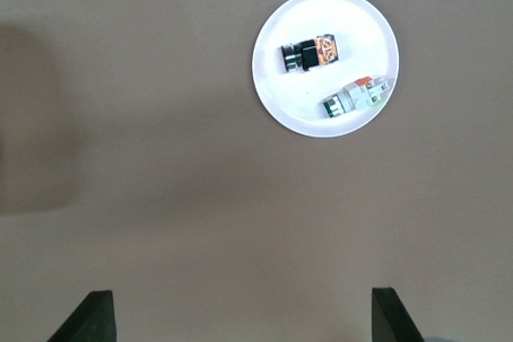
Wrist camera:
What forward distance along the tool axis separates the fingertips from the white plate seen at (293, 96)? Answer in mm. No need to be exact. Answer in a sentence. The axial distance from the jaws to the white plate seen at (293, 96) is 417 mm.
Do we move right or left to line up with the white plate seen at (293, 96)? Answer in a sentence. In this image, the white plate seen at (293, 96) sits on the gripper's right.
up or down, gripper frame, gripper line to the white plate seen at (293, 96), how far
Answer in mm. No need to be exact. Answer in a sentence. Relative to where the jaws point in the wrist view, the white plate seen at (293, 96) is 67 mm up.
